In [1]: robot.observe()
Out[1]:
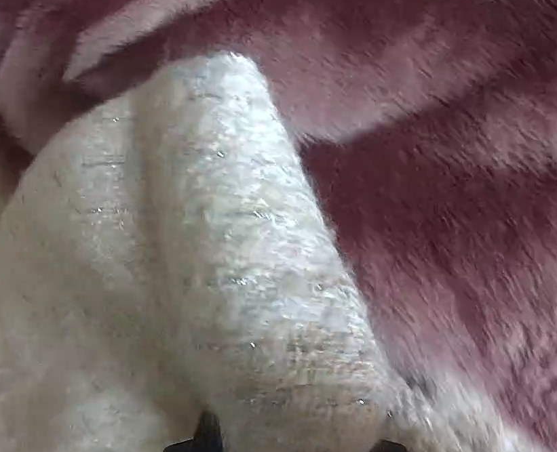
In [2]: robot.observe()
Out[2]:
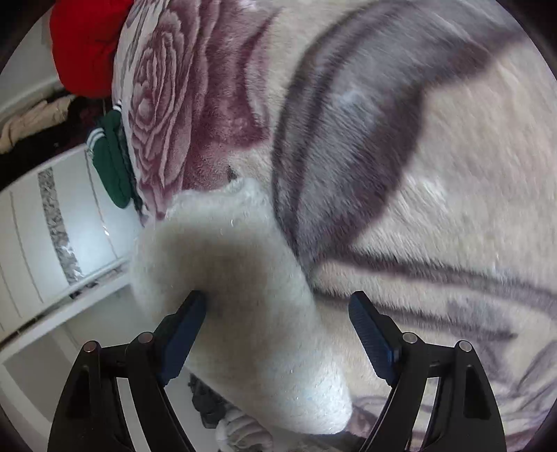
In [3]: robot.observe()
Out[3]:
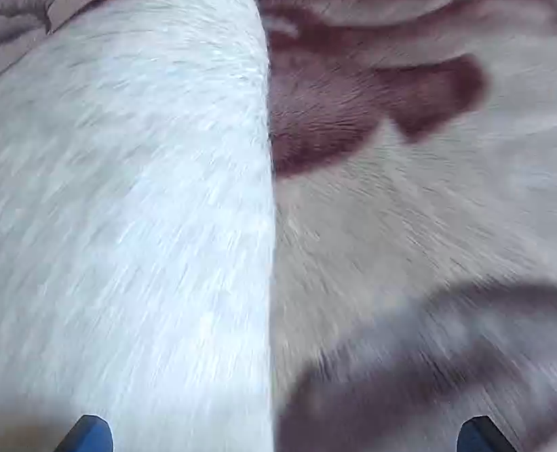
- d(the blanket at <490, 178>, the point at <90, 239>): 186 mm
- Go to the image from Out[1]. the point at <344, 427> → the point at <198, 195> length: 68 mm
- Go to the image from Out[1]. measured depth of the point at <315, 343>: 92 mm
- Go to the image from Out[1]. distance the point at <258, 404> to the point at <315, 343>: 19 mm
